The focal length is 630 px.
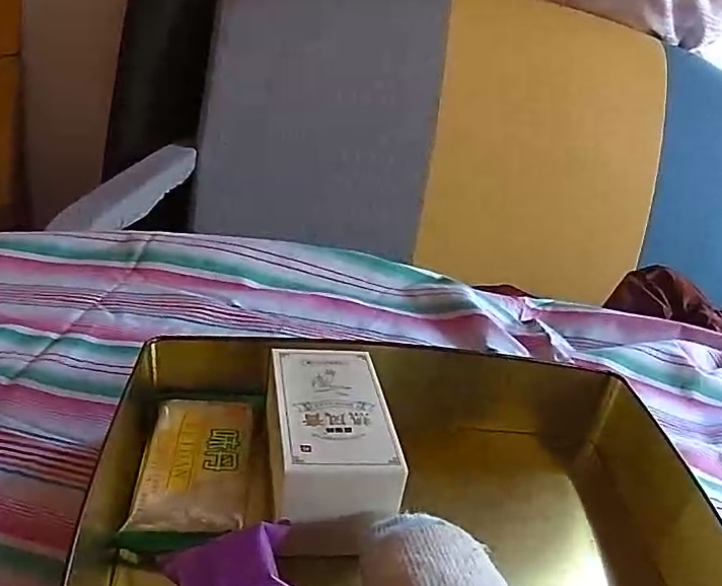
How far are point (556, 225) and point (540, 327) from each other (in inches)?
22.36

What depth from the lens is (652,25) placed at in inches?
39.78

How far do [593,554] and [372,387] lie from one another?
0.14 m

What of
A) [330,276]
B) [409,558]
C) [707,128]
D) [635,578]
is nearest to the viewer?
[409,558]

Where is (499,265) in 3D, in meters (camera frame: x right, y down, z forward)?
(0.229, -0.054, 1.028)

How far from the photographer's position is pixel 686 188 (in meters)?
0.98

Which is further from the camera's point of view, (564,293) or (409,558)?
(564,293)

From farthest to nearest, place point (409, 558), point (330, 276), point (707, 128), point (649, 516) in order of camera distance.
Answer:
point (707, 128)
point (330, 276)
point (649, 516)
point (409, 558)

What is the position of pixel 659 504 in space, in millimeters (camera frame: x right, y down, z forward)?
(165, 101, 296)

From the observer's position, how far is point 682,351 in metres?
0.51

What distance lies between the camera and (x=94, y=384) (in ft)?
1.17

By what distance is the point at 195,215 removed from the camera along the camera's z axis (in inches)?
41.10

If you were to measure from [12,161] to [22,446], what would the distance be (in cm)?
115.8

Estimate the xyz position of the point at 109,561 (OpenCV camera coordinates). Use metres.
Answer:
(-0.103, 0.106, 0.221)

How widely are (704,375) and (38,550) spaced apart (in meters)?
0.52

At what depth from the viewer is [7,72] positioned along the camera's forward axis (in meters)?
1.15

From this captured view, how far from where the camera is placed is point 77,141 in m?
1.30

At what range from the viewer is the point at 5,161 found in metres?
1.18

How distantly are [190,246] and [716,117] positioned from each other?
0.95 m

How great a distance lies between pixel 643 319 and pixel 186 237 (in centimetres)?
45.6

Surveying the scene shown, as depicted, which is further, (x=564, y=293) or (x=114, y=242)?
(x=564, y=293)

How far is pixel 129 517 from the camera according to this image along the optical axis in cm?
24.9

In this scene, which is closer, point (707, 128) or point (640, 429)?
point (640, 429)
